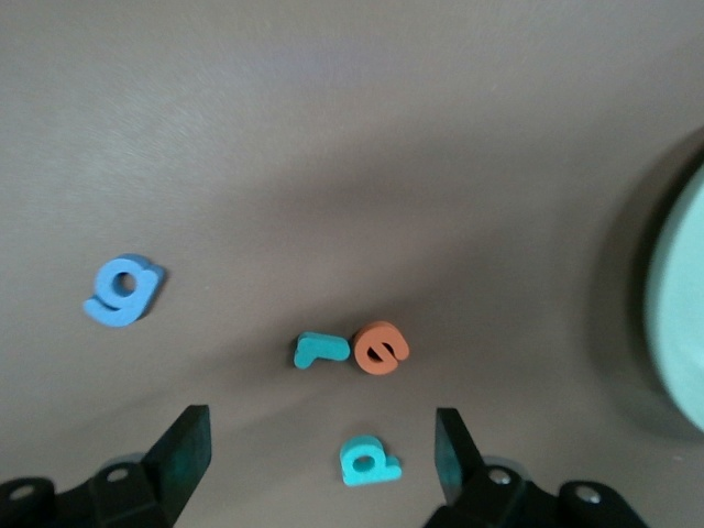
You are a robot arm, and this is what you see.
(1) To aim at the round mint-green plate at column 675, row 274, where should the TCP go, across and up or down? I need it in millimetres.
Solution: 171 mm right, then 50 mm up.
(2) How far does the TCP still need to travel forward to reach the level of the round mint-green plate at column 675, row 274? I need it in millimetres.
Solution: About 51 mm.
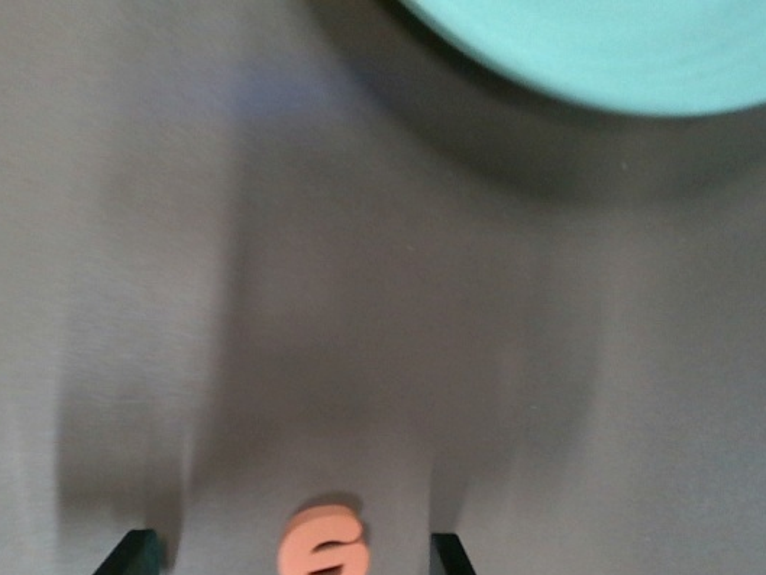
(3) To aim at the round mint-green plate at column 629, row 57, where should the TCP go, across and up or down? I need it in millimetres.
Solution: 87 mm right, then 137 mm up.
